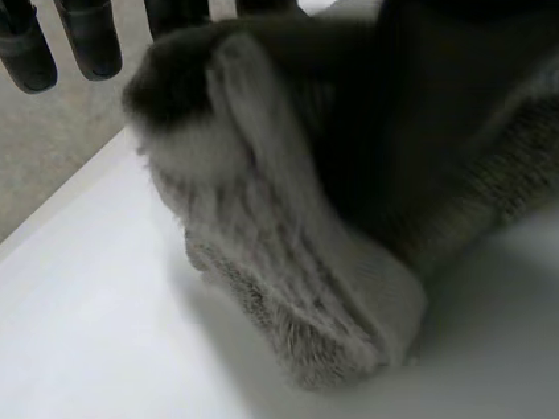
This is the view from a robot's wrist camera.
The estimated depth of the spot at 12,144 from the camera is 23.4 inches.
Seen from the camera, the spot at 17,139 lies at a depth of 23.4 inches.
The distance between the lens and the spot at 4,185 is 23.8 inches.
